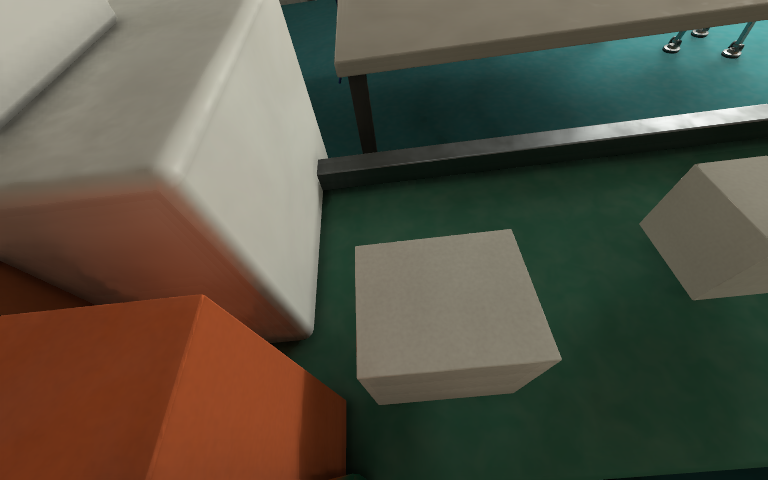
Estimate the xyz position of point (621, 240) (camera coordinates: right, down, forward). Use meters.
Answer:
(0.496, 0.001, 0.643)

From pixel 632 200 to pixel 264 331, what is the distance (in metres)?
0.828

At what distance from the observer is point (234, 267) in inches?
14.38

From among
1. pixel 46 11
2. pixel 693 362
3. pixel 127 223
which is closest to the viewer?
pixel 127 223

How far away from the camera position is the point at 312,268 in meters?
0.636

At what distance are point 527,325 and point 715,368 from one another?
0.440 m

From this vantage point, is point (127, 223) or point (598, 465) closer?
point (127, 223)

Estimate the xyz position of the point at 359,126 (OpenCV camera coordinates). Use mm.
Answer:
(-91, -422, 1143)

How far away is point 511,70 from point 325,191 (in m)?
2.028

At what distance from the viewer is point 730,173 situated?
0.453m

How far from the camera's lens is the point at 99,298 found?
15.84 inches

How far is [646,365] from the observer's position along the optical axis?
50.6 cm

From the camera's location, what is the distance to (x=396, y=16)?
42.34 inches

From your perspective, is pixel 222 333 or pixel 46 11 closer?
pixel 222 333

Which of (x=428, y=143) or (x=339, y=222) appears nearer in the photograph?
(x=339, y=222)

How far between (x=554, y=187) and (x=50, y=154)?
853 mm

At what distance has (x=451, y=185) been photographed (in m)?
0.780

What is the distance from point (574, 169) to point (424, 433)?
69.6 cm

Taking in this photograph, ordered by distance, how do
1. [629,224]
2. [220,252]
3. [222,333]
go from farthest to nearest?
1. [629,224]
2. [220,252]
3. [222,333]

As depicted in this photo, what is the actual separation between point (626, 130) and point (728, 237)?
419 mm

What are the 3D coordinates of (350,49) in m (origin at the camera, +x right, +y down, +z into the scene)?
(-0.105, -0.597, 0.964)

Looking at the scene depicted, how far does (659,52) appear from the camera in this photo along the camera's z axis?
211.9 centimetres

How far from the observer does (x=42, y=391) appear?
15.5 cm
